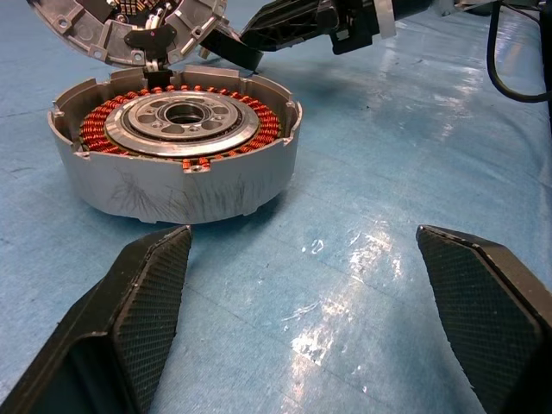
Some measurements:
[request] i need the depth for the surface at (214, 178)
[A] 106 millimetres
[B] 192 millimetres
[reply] A
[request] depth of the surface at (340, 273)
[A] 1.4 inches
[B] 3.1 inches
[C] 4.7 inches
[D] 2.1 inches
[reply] C
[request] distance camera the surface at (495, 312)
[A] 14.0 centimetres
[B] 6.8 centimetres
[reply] B
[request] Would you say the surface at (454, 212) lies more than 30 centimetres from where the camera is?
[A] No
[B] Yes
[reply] A
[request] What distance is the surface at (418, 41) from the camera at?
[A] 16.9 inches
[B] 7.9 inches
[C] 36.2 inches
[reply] A
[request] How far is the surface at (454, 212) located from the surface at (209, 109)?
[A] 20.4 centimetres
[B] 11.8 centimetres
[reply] B
